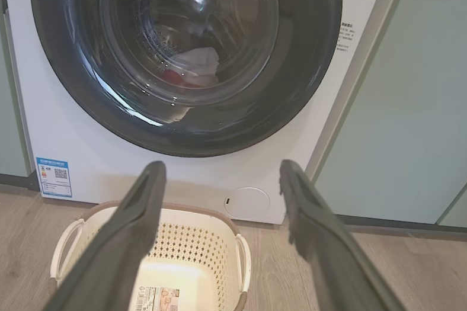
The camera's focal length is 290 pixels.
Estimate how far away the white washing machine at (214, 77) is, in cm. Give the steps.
True size ≈ 60.9 cm
Edges: (17, 77), (343, 77)
Apparent size = 343 - 17 = 326 px
Depth = focal length · true size / apparent size = 290 · 60.9 / 326 = 54.2 cm
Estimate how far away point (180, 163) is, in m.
0.645
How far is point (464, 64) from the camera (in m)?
0.557
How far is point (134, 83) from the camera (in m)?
0.553
